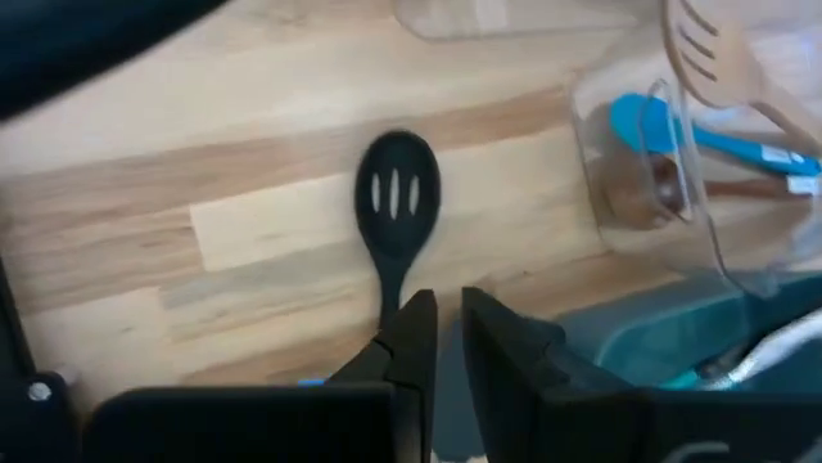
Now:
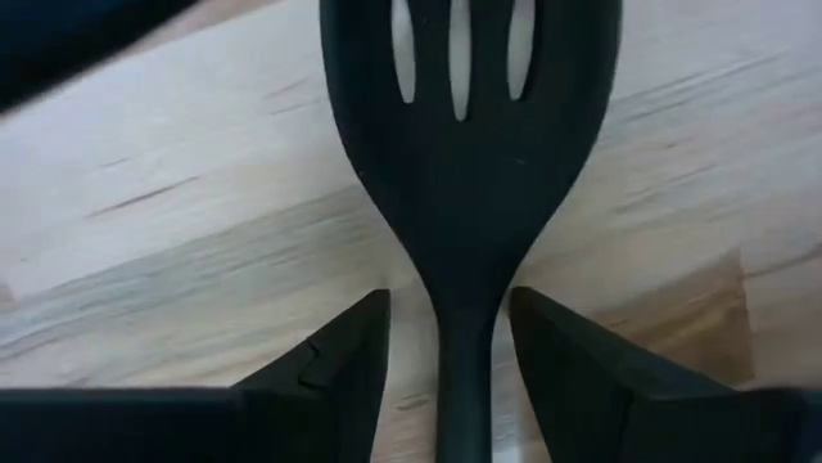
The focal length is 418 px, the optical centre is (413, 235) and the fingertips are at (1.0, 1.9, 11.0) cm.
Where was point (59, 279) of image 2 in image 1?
[229, 265]
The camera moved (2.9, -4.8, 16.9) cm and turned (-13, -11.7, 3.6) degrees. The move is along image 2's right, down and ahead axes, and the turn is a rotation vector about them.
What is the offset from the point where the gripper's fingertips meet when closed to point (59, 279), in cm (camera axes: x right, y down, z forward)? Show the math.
In image 1: (229, 265)
Lens distortion: small
Corrected for the turn = (229, 265) rotated by (13, 11.7, -3.6) degrees = (322, 179)
Disparity in x = 322 - 59 = 263 px
Pixels from centre = 322 - 413 = -91 px
Depth = (focal length * move right - pixels from centre * move ahead) / disparity = (418 * 2.9 - (-91) * 16.9) / 263 = (1212.2 - (-1537.9)) / 263 = 2750.1 / 263 = 10.5 cm
Right of the camera = (x - centre x) * depth / focal length = (59 - 413) * 10.5 / 418 = -8.9 cm
Down from the camera = (y - centre y) * depth / focal length = (279 - 235) * 10.5 / 418 = 1.1 cm
Offset = (right, down, depth) - fingertips = (-8.9, 1.1, 10.5) - (1.0, 1.9, 11.0) = (-9.9, -0.8, -0.5) cm
Between the fingers? no
